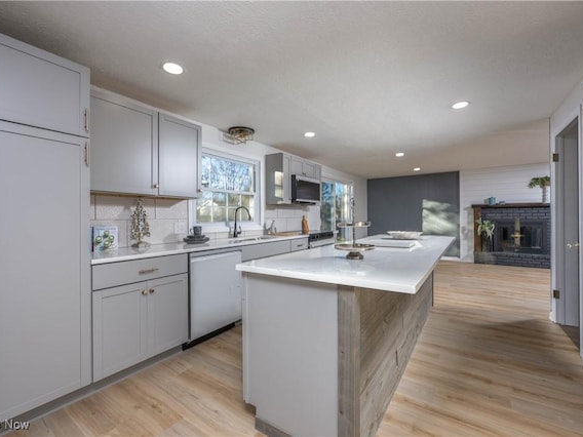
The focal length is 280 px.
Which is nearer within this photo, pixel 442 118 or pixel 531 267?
pixel 442 118

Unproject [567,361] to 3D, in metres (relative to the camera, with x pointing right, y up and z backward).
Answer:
(2.17, -1.12, -2.13)

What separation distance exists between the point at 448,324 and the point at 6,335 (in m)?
3.47

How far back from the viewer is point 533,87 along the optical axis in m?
2.33

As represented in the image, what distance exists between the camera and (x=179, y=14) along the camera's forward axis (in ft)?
5.02

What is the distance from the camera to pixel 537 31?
1604mm

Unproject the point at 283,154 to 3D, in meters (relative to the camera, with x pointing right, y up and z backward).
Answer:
(-0.10, 0.93, -4.09)

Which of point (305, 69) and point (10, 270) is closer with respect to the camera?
point (10, 270)

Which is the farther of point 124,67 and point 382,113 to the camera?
point 382,113

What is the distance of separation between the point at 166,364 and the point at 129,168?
5.27 ft

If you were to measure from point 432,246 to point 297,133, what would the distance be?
7.31 ft

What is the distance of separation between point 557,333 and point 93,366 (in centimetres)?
393

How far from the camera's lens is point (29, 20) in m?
1.61

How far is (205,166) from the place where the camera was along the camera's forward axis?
3.40 m

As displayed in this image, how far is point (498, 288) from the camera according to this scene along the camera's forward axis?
428 centimetres

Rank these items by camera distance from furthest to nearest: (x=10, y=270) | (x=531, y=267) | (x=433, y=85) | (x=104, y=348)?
1. (x=531, y=267)
2. (x=433, y=85)
3. (x=104, y=348)
4. (x=10, y=270)

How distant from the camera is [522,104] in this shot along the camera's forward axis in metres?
2.68

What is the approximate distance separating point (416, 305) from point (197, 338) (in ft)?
6.49

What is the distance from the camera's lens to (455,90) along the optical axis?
7.83 feet

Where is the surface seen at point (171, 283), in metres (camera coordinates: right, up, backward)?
(-0.97, -0.53, -2.33)

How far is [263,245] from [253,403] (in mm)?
1883

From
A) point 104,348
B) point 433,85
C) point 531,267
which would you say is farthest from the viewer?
point 531,267

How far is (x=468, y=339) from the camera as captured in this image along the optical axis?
8.40 feet
